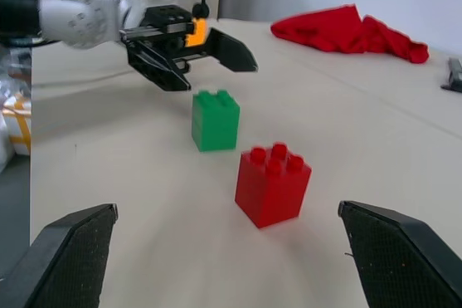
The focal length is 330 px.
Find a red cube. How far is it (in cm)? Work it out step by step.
Location: (274, 174)
Opposite edges: (267, 225), (279, 143)
Size in the image = √((279 − 267)² + (225 − 143)²) = 83 px
Actual size ≈ 5.1 cm
Depth = focal length × actual size / size in the image = 330 × 5.1 / 83 = 20.3 cm
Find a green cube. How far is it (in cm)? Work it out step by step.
Location: (215, 111)
Opposite edges: (215, 95), (215, 149)
Size in the image = 149 − 95 = 54 px
Actual size ≈ 4.5 cm
Depth = focal length × actual size / size in the image = 330 × 4.5 / 54 = 27.5 cm
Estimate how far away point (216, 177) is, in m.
0.247
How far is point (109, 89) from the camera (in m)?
0.376
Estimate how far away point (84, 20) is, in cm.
28.9
